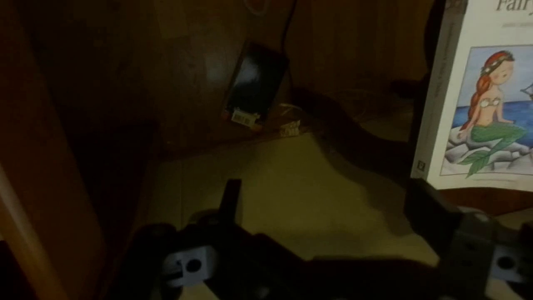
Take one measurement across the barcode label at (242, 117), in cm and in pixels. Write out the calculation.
Actual size ≈ 5.9 cm
Edges: (232, 114), (254, 122)
Apparent size = √((254 - 232)² + (122 - 114)²) = 23 px
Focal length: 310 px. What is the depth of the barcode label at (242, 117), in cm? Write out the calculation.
Distance from the camera = focal length × actual size / apparent size = 310 × 5.9 / 23 = 79.5 cm
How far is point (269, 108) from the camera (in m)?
0.776
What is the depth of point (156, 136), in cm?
69.1
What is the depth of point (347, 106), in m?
0.848
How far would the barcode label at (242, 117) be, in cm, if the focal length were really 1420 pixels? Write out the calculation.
Distance from the camera = focal length × actual size / apparent size = 1420 × 5.9 / 23 = 364.3 cm
